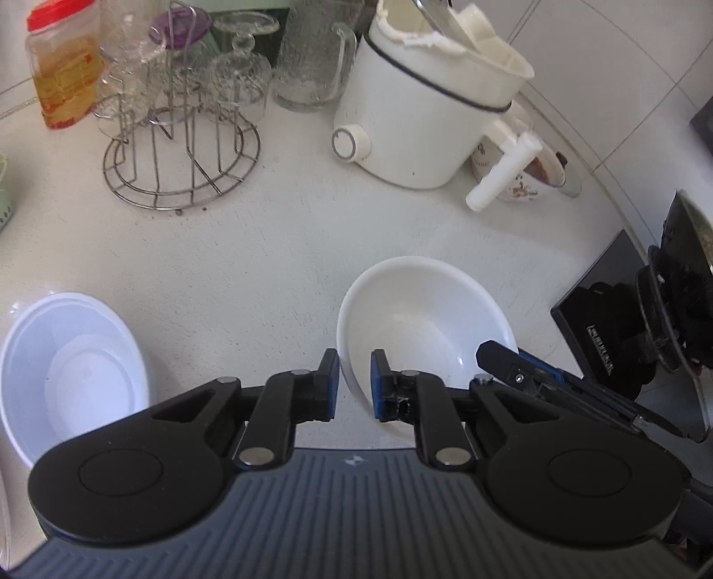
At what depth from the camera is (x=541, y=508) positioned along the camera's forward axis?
4.0 cm

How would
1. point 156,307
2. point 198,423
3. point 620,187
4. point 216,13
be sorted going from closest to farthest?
point 198,423
point 156,307
point 216,13
point 620,187

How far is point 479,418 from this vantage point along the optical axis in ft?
0.278

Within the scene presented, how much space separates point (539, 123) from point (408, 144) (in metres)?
0.594

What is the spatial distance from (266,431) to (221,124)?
1.145 feet

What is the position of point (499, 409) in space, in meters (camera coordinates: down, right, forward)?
(0.034, 0.038, 0.078)

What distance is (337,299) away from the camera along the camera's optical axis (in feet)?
0.897

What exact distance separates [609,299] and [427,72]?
16.52 inches

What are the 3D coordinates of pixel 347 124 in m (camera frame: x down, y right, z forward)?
(-0.156, -0.009, 0.312)

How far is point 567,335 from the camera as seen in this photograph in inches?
13.39

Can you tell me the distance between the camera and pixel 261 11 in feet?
0.939

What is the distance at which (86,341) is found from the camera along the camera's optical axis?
183 millimetres

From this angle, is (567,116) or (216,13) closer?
(216,13)

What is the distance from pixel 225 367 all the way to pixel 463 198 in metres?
0.328

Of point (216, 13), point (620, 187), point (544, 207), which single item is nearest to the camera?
point (216, 13)

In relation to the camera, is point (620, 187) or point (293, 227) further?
point (620, 187)

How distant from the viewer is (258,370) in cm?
22.6

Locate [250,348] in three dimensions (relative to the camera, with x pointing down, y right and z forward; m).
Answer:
(0.050, -0.077, 0.231)

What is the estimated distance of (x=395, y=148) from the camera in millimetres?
314

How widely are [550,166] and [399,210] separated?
0.877 feet

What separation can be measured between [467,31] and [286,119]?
0.749 feet

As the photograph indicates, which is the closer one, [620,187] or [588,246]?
[588,246]

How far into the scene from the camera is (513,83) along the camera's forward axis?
0.241 m
